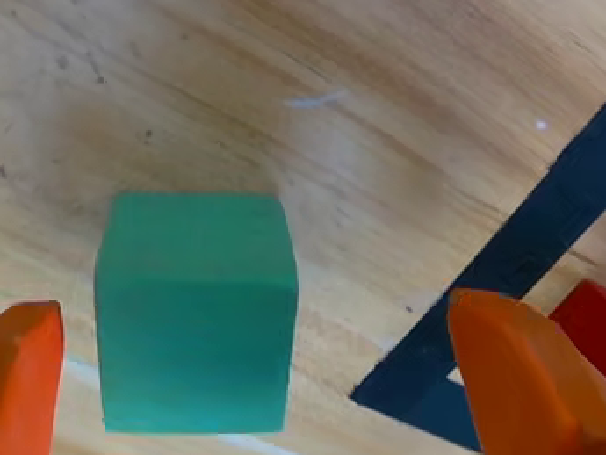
Prompt: Tell me how wide the green cube is. (Unit: cm) No need to be exact.
Response: Roughly 4 cm.

Prompt: If you measured the green cube with a tape, what would you get along its longest side? (Unit: cm) No need to be exact.
Response: Roughly 6 cm.

